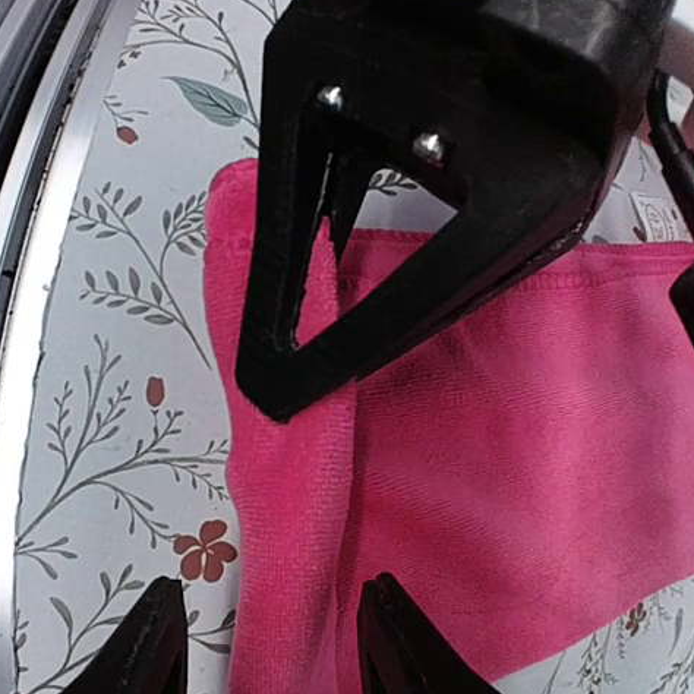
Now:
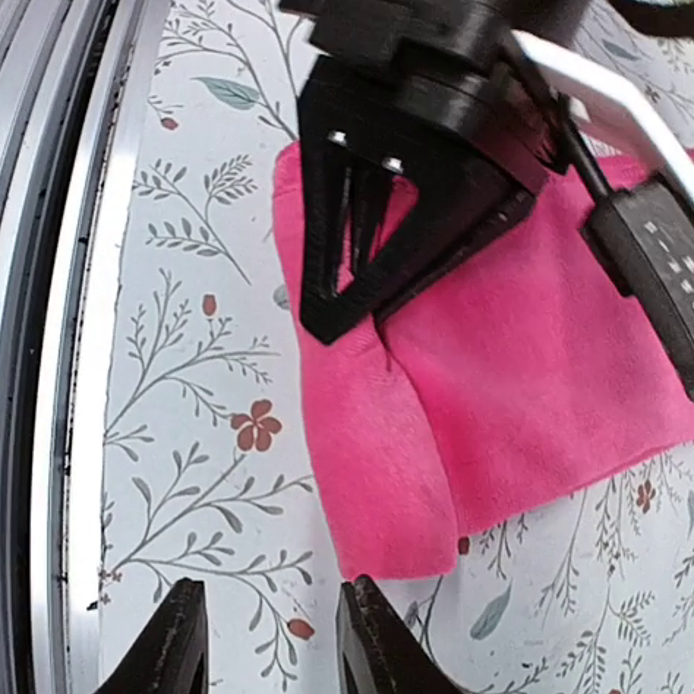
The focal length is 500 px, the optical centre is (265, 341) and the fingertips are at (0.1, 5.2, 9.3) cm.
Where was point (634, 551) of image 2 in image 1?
[615, 675]
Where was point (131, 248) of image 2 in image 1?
[59, 302]
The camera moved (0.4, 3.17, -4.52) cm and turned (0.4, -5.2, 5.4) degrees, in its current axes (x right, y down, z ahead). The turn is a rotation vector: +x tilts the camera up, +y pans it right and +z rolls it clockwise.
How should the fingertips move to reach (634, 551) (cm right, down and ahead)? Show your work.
Match in image 1: (615, 675)
Lens distortion: too large to triangulate
Depth by eye ≈ 17.3 cm
Right of the camera ≈ 17.0 cm
Down from the camera ≈ 9.7 cm
Offset = (right, down, depth) - fingertips = (17.0, 9.7, 17.3) - (0.1, 5.2, 9.3) = (16.9, 4.5, 8.0) cm
Between the fingers? no
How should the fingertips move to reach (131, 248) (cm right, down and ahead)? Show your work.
Match in image 1: (59, 302)
Lens distortion: small
With the camera's turn undone = (59, 302) rotated by (-0.4, 5.2, -5.4) degrees = (108, 324)
Shift in y = 324 - 248 = 76 px
Pixels from centre = 324 - 341 = -17 px
Depth = (focal length × move down - pixels from centre × move ahead) / shift = (500 × 3.17 - (-17) × (-4.52)) / 76 = (1585 - 76.84) / 76 = 1508.16 / 76 = 19.8 cm
Right of the camera ≈ -5.5 cm
Down from the camera ≈ -3.8 cm
Offset = (right, down, depth) - fingertips = (-5.5, -3.8, 19.8) - (0.1, 5.2, 9.3) = (-5.6, -9.0, 10.5) cm
Between the fingers? no
